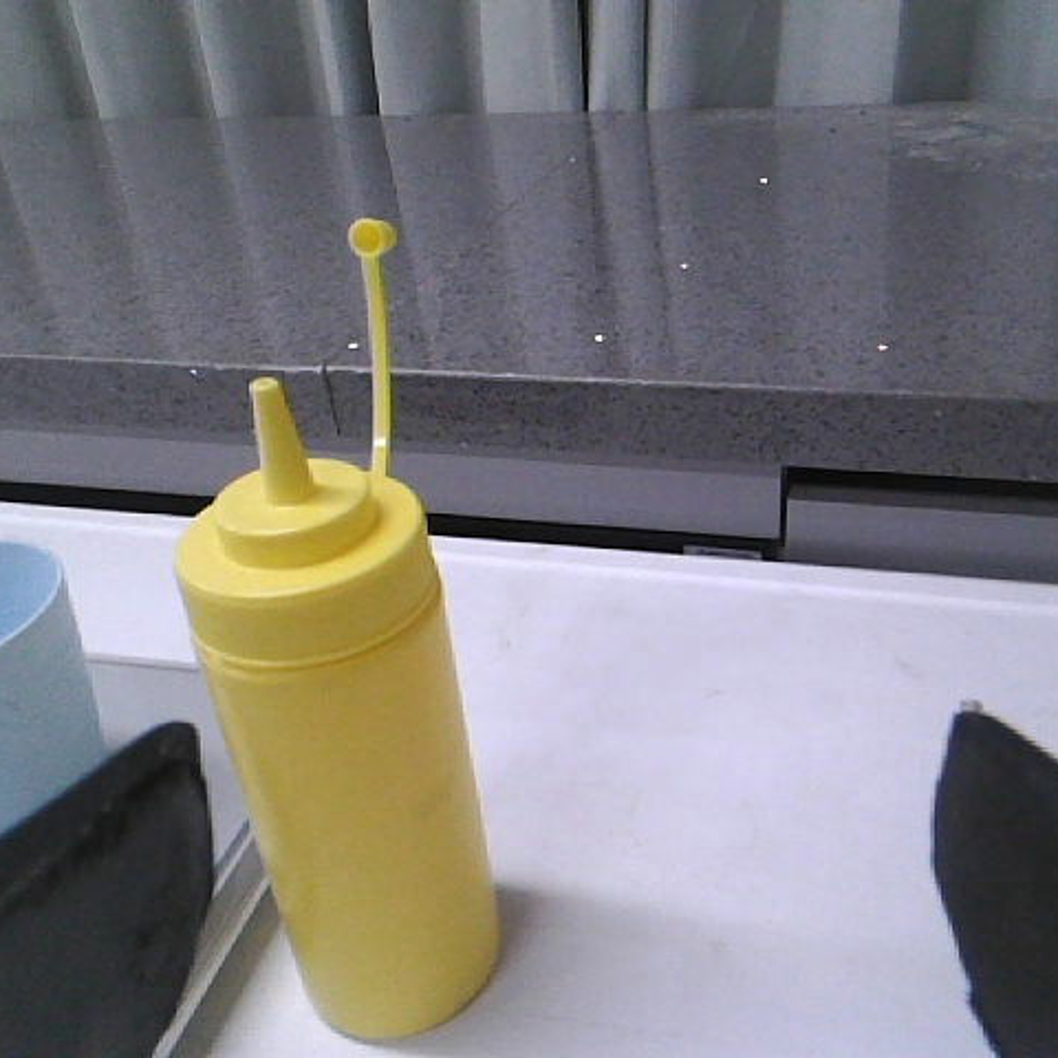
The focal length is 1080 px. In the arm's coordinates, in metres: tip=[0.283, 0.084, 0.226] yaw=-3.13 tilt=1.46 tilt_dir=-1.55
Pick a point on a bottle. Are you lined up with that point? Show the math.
Bottle: at (347, 752)
Spot straight below the gripper: below the image
Gap right in the image ≈ -0.068 m
Gap up in the image ≈ 0.122 m
Image right, in the arm's axes = (cos(yaw), sin(yaw)) = (cos(-3.13), sin(-3.13)) = (-1.000, -0.012)
Image up, in the arm's axes = (-sin(yaw), cos(yaw)) = (0.012, -1.000)
Move = gap right × image right + gap up × image up = -0.068 × (-1.000, -0.012) + 0.122 × (0.012, -1.000) = (0.069, -0.121) m
Target = tip + move = (0.283, 0.084) + (0.069, -0.121) = (0.352, -0.037) m
Distance to move = √(0.069² + (-0.121)²) = 0.139 m
Lined up (within 0.02 m)? 0.139 ≥ 0.02, so no
